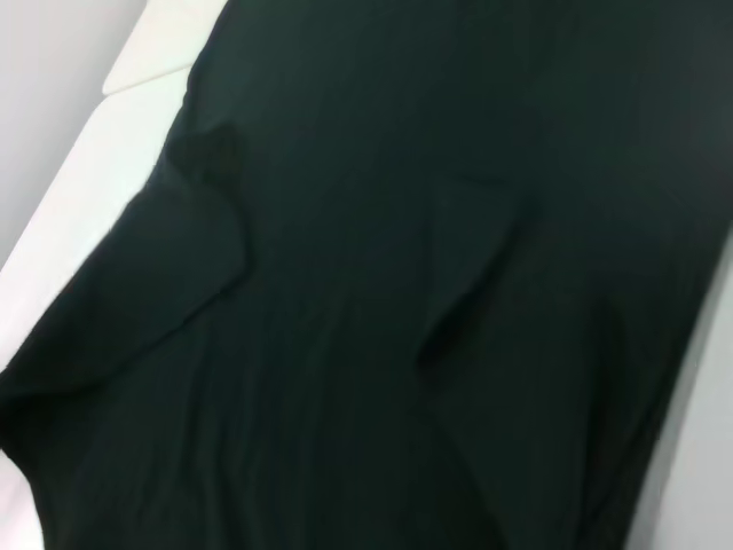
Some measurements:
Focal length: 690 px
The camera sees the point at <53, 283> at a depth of 59.6 cm.
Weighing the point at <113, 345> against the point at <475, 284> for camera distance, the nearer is the point at <475, 284>.
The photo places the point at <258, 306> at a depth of 38.0 cm.
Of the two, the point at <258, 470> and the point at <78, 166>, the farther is the point at <78, 166>.
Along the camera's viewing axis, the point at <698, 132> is 25.3 cm out.
